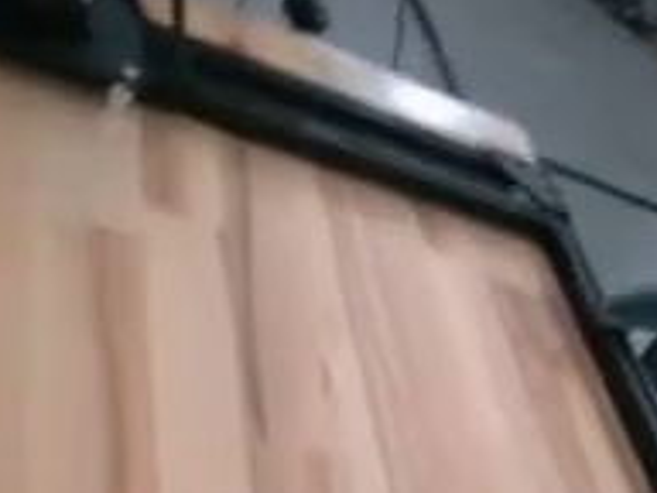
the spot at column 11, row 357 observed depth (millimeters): 469
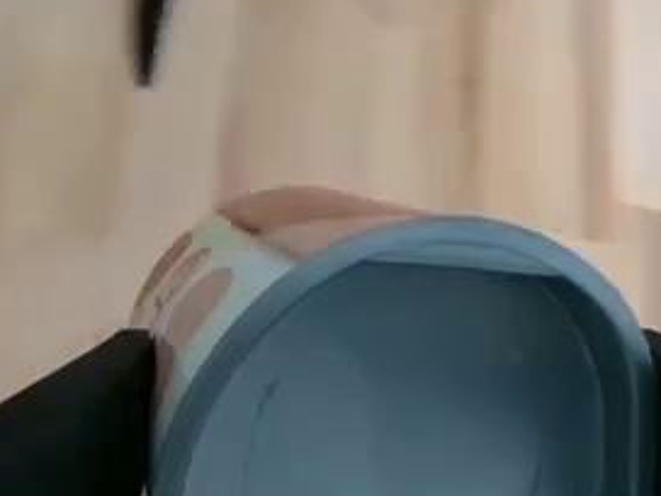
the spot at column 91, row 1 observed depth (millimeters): 361
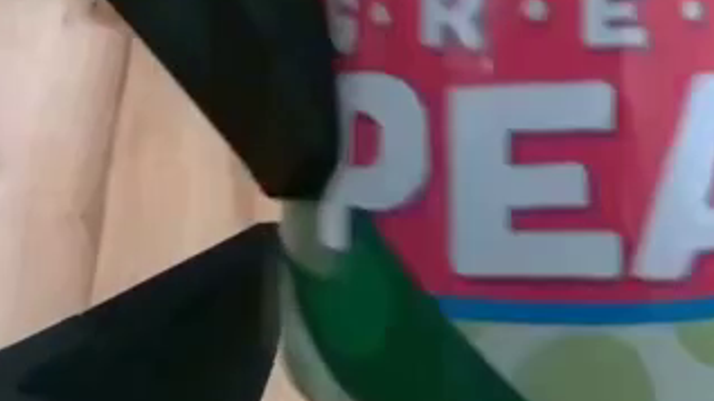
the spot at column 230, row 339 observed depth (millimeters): 94
